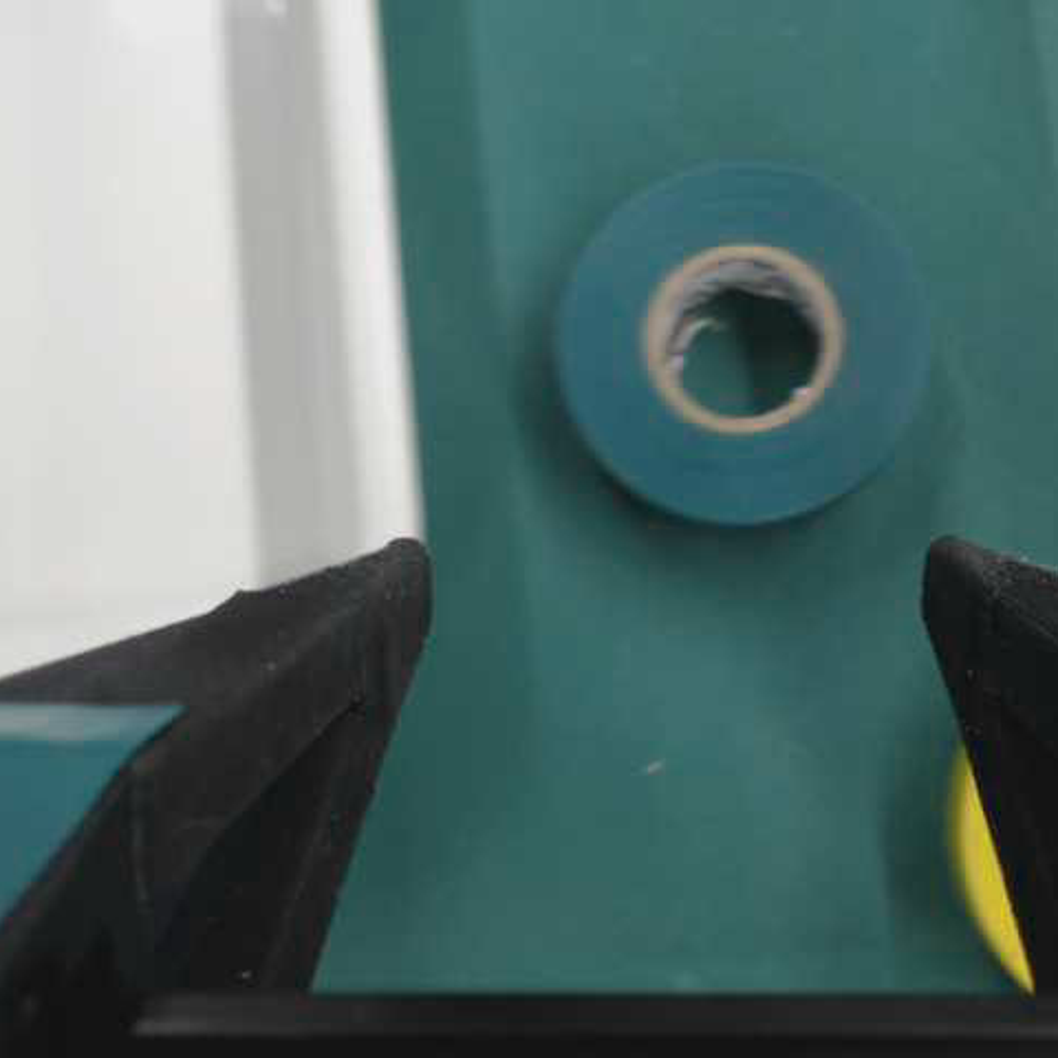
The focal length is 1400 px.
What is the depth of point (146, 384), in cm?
28.9
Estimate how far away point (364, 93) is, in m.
0.255
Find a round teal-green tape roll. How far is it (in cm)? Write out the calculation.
Location: (759, 230)
Endpoints: (558, 343), (926, 343)
Apparent span = 926 - 558 = 368 px
Physical span ≈ 7.0 cm
Distance from the camera = focal length · physical span / apparent span = 1400 · 7.0 / 368 = 26.6 cm
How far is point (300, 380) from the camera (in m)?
0.287
